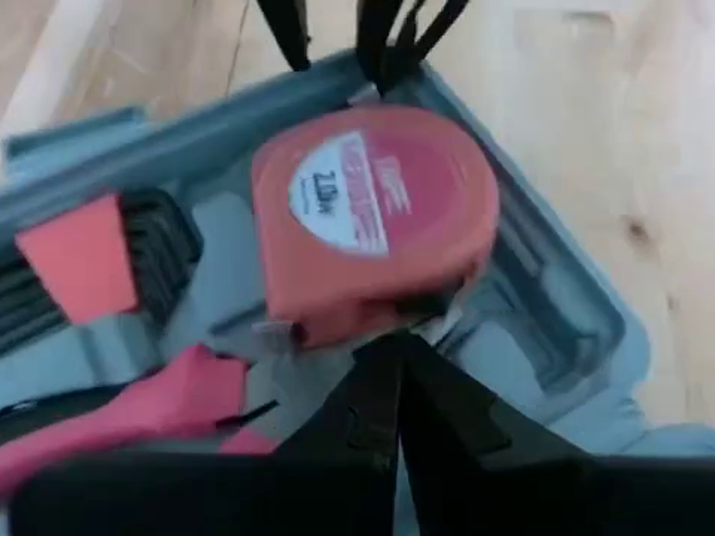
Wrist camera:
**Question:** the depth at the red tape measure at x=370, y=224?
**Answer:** roughly 4.2 in

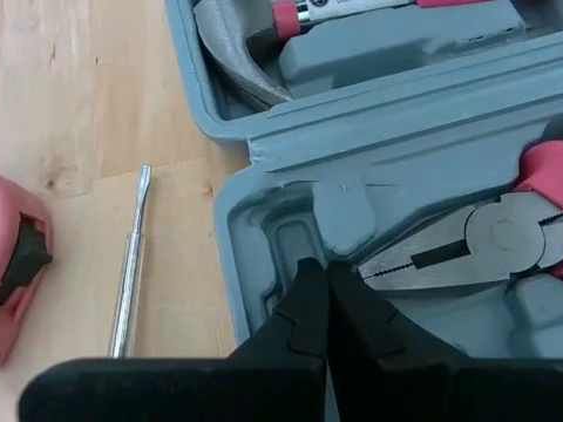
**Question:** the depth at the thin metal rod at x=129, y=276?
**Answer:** roughly 4.8 in

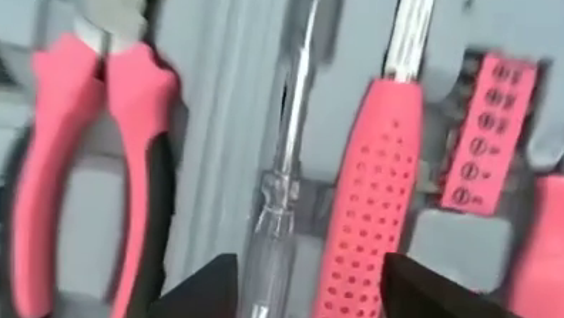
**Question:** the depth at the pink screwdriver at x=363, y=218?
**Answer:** roughly 5.4 in

